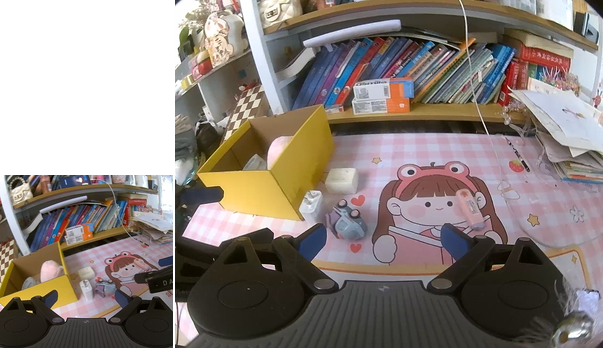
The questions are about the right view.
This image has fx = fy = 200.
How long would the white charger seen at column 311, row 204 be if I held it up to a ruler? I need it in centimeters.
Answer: around 5 cm
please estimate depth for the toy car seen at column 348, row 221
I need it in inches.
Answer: around 10 in
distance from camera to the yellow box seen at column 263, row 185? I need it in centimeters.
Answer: around 26 cm
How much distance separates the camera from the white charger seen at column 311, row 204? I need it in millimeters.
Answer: around 280 mm
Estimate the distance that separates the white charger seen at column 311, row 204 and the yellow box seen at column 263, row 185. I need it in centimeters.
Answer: around 8 cm
